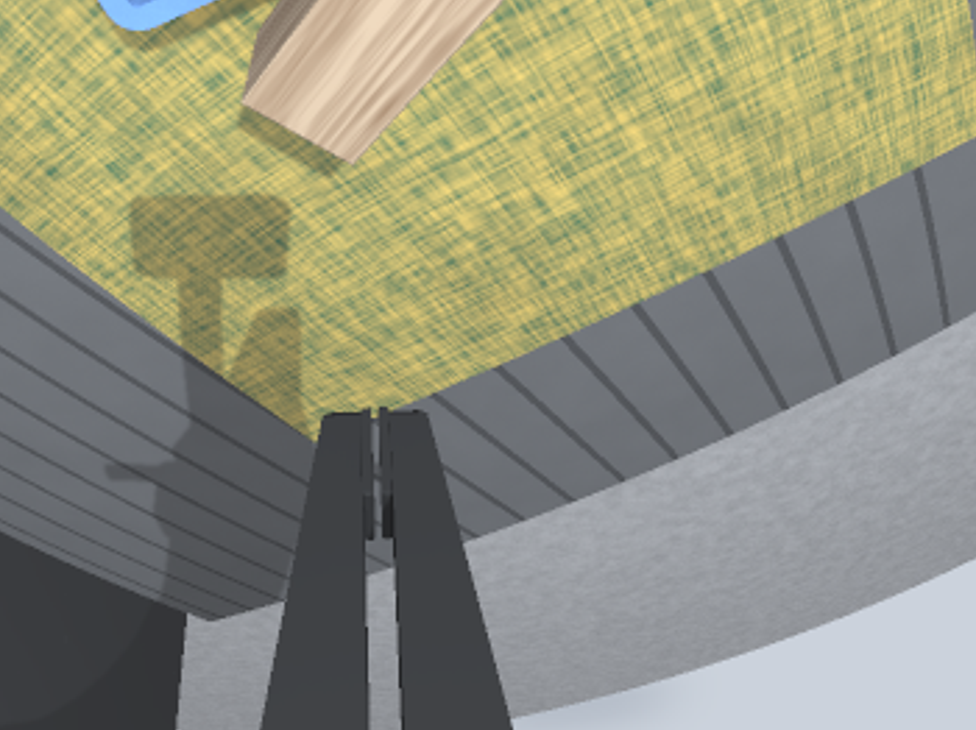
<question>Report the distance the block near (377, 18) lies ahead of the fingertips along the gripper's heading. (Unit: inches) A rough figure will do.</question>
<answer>5 inches</answer>
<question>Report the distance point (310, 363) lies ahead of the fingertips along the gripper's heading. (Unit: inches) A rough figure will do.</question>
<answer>7 inches</answer>
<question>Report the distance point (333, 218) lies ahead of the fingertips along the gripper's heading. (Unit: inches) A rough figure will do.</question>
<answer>7 inches</answer>
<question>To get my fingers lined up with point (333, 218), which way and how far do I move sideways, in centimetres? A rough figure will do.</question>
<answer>1 centimetre left</answer>
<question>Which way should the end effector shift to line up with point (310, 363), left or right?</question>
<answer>left</answer>
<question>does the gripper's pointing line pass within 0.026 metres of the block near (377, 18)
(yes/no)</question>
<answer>yes</answer>
